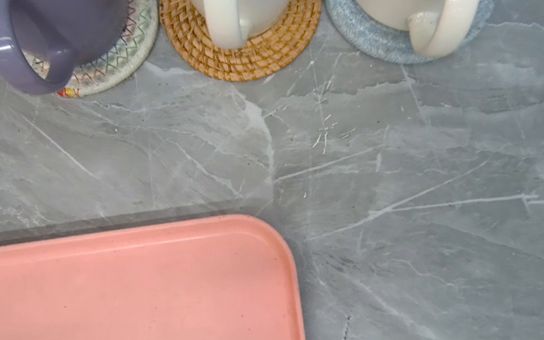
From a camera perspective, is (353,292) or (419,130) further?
(419,130)

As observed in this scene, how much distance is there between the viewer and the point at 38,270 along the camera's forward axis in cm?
20.4

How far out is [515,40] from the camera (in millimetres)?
235

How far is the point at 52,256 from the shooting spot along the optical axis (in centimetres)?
20.5

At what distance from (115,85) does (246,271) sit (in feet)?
0.472

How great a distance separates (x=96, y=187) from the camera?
22.0 cm

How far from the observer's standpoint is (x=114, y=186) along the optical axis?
220 mm

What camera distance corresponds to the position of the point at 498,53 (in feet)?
0.765

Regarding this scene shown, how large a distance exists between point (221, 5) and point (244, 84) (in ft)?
0.307

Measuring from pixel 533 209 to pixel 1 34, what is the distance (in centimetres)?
28.8

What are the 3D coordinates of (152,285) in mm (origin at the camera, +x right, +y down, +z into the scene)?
(-71, 65, 200)

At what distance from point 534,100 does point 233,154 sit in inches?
7.48

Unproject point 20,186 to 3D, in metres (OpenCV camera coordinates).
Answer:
(-0.161, 0.011, 0.222)

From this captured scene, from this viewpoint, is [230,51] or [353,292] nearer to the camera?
[353,292]

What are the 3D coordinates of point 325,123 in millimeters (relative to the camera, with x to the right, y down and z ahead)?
(33, -26, 225)

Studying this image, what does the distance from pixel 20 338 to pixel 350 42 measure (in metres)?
0.265

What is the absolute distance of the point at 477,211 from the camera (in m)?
0.208

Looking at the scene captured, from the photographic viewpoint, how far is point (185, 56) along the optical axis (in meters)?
0.235

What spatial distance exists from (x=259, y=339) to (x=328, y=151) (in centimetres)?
11.3

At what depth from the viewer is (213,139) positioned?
0.739ft
